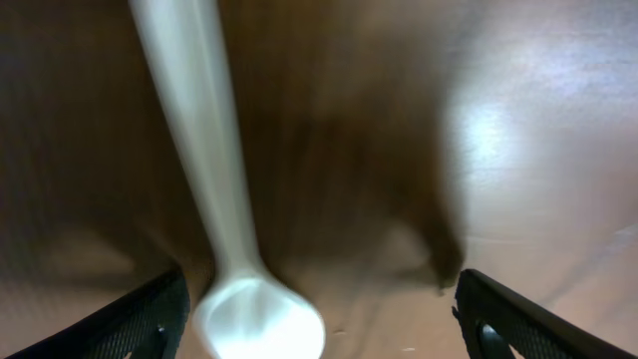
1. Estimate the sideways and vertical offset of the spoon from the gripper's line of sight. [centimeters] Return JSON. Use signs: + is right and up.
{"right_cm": -1.9, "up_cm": -1.5}
